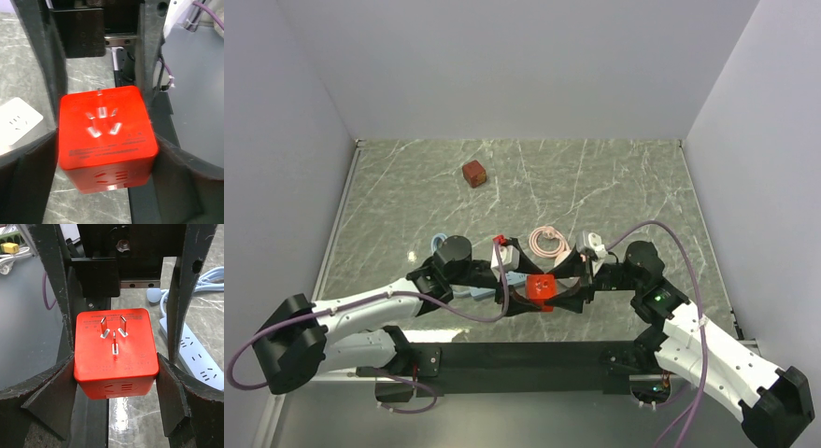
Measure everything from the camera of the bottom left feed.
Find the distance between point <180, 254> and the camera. Around 129 millimeters.
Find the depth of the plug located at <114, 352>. Roughly 132 millimeters.
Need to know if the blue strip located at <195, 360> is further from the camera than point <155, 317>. no
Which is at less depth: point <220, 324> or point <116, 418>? Point <116, 418>.
